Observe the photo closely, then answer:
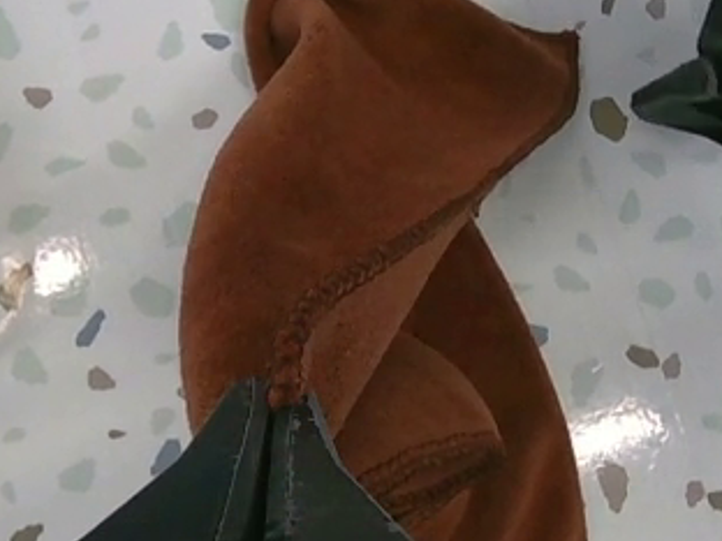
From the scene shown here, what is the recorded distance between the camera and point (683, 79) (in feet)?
0.971

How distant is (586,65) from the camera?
371 mm

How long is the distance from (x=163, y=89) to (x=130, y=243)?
0.205 feet

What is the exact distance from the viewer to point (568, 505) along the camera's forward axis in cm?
35.3

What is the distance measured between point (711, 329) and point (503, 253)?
9.1 centimetres

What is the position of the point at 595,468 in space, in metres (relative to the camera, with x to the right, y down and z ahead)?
(0.093, 0.079, 0.365)

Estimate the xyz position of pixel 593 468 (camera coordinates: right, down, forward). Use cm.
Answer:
(9.2, 7.9, 36.5)

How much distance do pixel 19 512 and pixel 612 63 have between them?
295 millimetres

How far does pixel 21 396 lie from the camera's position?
343 mm

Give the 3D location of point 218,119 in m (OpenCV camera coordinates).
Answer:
(-0.057, -0.060, 0.354)

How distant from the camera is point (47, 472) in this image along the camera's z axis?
342 mm

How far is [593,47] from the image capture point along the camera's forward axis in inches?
14.62

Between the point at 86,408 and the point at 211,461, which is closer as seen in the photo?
the point at 211,461

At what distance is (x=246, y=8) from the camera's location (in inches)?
13.91

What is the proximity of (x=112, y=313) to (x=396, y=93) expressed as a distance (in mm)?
139

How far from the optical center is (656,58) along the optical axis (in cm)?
37.4

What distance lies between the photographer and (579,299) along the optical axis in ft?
1.203

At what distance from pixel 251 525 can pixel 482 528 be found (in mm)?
273
